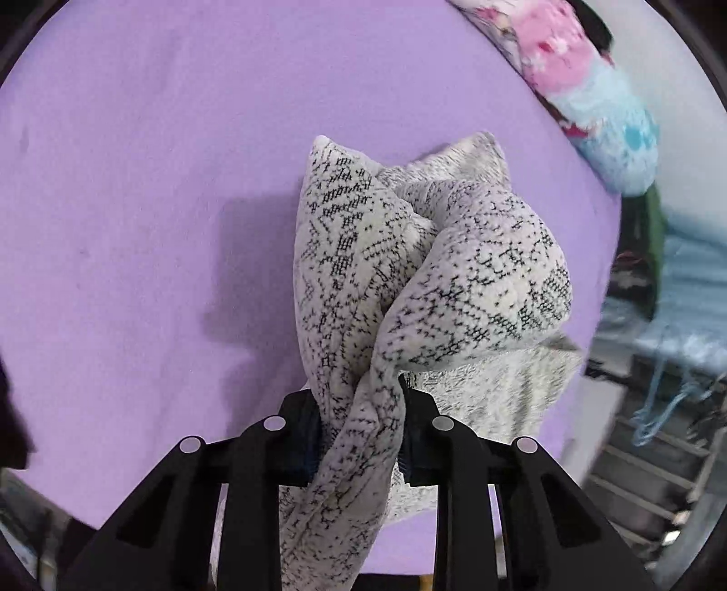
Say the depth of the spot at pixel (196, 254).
Looks like 0.177 m.
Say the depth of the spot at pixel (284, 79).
Looks like 0.174 m.
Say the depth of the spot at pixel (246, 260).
Looks like 0.192 m.
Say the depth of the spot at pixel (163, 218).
Looks like 0.161 m.
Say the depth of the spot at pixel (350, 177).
Looks like 0.107 m.
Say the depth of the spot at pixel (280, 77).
Looks like 0.172 m.
